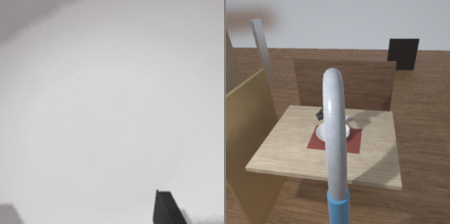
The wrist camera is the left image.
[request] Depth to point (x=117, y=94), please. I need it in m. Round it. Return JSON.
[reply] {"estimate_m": 0.15}
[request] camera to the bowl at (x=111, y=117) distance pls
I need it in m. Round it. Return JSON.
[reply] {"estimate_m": 0.15}
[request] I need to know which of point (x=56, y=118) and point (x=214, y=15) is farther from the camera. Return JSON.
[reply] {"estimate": "point (x=56, y=118)"}
